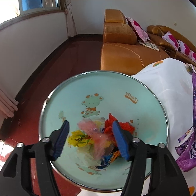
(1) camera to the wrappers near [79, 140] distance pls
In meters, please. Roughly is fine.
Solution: Approx. 0.21 m.
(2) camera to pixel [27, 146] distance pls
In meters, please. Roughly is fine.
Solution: Approx. 0.06 m.
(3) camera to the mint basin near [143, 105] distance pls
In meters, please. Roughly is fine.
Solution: Approx. 0.20 m.
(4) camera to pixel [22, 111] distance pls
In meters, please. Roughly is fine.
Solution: Approx. 0.74 m.
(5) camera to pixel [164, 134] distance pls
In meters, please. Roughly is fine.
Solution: Approx. 0.12 m.
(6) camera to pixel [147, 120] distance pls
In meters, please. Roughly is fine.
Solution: Approx. 0.19 m.
